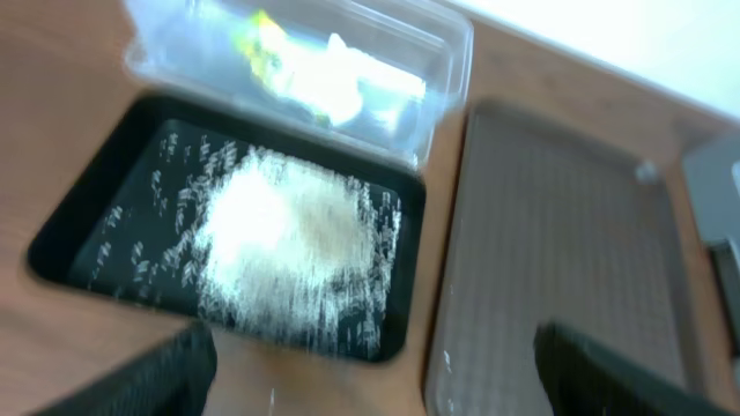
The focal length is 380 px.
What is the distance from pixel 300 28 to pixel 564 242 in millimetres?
390

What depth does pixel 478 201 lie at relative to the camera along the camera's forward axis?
1.369 feet

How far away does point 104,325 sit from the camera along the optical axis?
0.887 ft

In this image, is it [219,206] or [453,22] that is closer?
[219,206]

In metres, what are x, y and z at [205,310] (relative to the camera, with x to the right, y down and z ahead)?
(-0.131, 0.080, 0.292)

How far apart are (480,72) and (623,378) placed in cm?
52.4

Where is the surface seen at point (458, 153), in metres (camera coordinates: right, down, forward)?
(0.102, -0.066, 0.446)

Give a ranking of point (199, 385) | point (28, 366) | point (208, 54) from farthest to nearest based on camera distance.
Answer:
point (208, 54), point (28, 366), point (199, 385)

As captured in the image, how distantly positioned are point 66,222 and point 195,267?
0.095 meters

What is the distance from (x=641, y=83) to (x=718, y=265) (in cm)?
32.6

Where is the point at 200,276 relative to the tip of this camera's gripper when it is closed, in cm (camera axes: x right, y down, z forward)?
(-13.8, 2.1, 20.6)

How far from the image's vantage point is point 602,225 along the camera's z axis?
452mm

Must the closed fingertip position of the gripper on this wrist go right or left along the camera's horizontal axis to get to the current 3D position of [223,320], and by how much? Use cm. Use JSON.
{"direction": "left", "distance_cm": 11.5}

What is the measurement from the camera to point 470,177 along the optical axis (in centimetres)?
43.0

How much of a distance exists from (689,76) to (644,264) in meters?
0.410

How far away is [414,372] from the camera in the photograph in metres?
0.317

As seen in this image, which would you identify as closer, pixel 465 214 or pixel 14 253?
pixel 14 253

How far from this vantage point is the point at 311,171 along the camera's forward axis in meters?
0.375

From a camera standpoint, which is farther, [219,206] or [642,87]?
[642,87]

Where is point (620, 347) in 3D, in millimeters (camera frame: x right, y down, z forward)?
(254, 143, 382)

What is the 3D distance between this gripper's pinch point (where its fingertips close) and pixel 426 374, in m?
0.253

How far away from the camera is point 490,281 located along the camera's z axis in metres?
0.376

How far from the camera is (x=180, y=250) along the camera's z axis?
0.307m

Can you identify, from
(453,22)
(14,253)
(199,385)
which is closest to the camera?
(199,385)

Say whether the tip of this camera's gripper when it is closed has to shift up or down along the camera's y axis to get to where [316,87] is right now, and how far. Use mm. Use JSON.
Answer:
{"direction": "up", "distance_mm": 146}

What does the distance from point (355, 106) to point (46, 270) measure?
27.7cm

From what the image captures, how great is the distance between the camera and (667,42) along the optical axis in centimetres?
59.4
